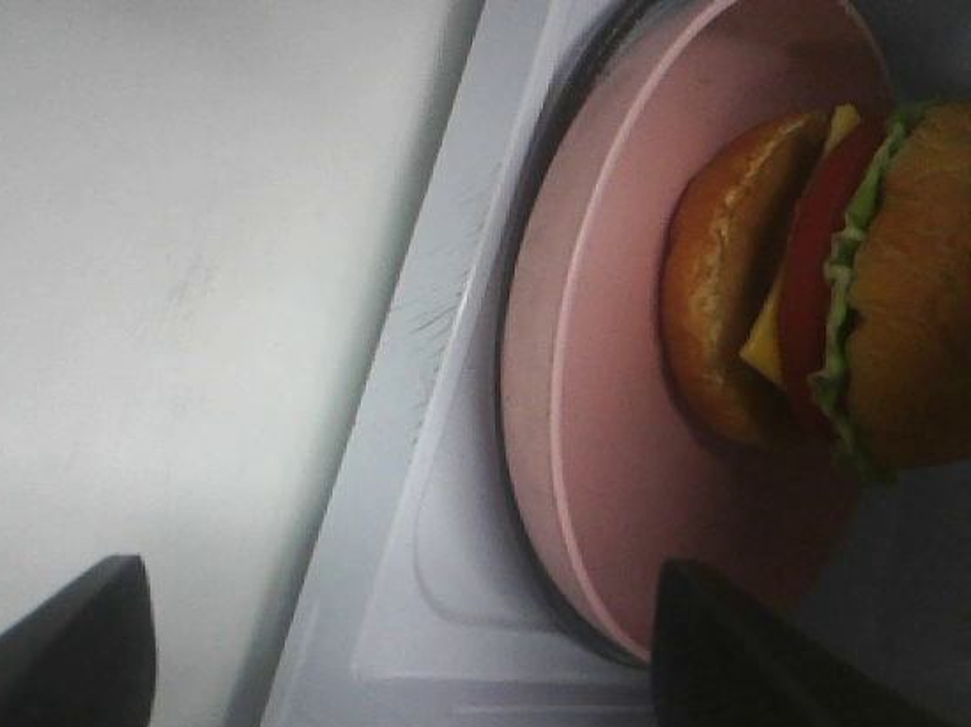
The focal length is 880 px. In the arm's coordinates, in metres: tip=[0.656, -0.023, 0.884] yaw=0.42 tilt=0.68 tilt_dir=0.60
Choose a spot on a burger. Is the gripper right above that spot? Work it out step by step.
Burger: at (816, 282)
Spot straight below the gripper: (63, 413)
Error right in the picture ≈ 0.172 m
Error up in the picture ≈ 0.030 m
Picture right, in the arm's axes = (cos(yaw), sin(yaw)) = (cos(0.42), sin(0.42)) = (0.913, 0.408)
Picture up, in the arm's axes = (-sin(yaw), cos(yaw)) = (-0.408, 0.913)
Move = error right × picture right + error up × picture up = 0.172 × (0.913, 0.408) + 0.030 × (-0.408, 0.913) = (0.145, 0.098) m
Target = tip + move = (0.656, -0.023) + (0.145, 0.098) = (0.801, 0.075) m
Distance to move = √(0.145² + 0.098²) = 0.175 m
Lined up (within 0.02 m)? 0.175 ≥ 0.02, so no
